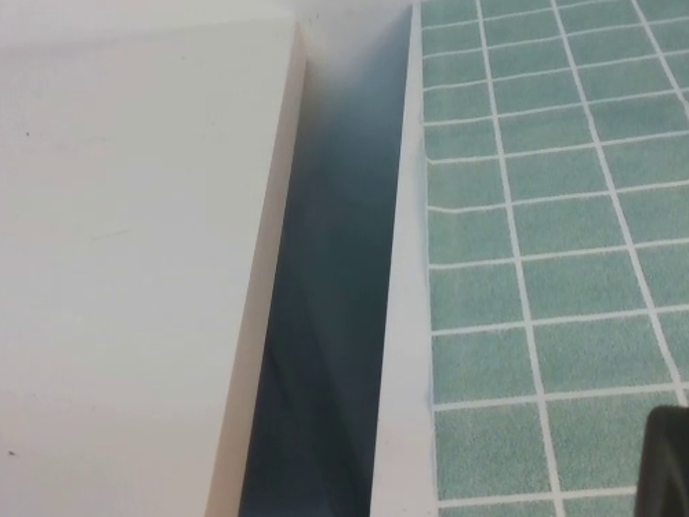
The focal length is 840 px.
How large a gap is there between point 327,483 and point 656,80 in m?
0.600

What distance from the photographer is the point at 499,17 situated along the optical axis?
558 millimetres

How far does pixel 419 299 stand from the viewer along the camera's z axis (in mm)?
373

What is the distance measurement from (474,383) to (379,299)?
16.90 inches

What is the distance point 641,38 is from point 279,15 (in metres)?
0.247

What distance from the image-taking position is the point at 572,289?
1.172 ft

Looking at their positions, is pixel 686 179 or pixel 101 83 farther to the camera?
pixel 101 83

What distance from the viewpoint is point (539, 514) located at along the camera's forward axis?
28.0 centimetres

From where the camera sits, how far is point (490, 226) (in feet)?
1.314

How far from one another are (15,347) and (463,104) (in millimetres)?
271

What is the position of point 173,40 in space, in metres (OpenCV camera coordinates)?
(-0.122, -0.156, 0.610)

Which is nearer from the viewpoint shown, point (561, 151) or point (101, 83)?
point (561, 151)

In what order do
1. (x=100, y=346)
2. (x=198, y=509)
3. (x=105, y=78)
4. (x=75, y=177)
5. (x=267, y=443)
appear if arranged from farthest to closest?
(x=267, y=443), (x=105, y=78), (x=75, y=177), (x=100, y=346), (x=198, y=509)

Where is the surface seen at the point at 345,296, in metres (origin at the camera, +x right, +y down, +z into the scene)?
(0.001, 0.034, 0.758)

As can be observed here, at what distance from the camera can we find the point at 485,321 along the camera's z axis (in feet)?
1.160

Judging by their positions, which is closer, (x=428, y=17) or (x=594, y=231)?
(x=594, y=231)

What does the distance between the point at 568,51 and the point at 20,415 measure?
36.4cm

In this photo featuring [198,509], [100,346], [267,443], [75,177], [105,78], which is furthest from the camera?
[267,443]

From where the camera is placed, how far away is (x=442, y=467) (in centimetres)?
30.2

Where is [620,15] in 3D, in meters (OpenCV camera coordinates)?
(0.175, -0.154, 0.528)

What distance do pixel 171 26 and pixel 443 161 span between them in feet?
0.867

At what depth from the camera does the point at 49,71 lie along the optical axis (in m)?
0.604

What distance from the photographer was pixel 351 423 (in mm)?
857
